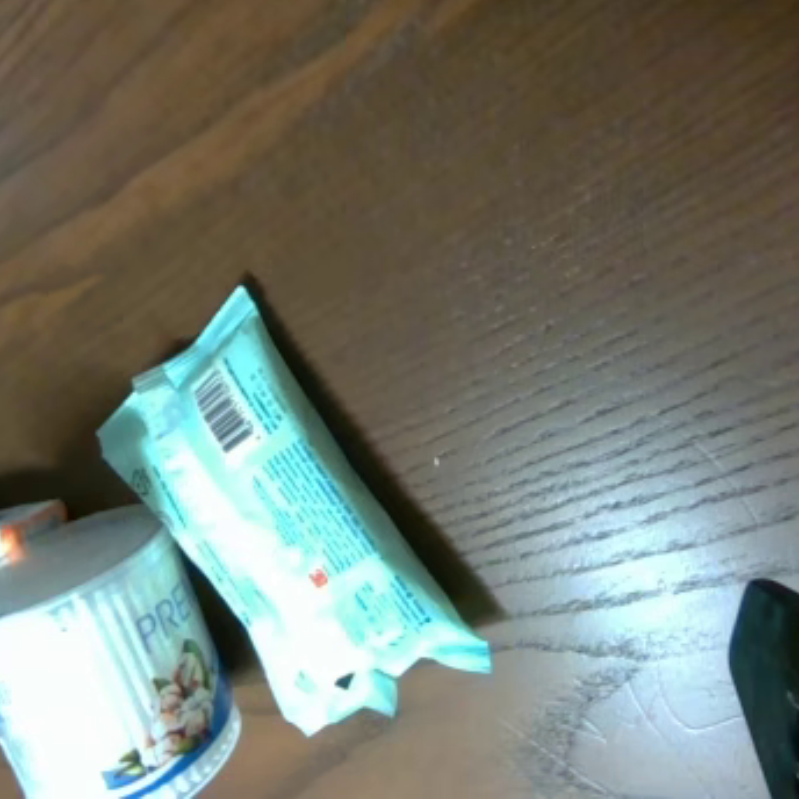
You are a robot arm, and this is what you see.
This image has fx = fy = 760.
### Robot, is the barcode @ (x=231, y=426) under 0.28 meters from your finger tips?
Yes.

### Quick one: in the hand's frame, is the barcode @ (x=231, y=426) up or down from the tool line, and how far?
Down by 0.038 meters.

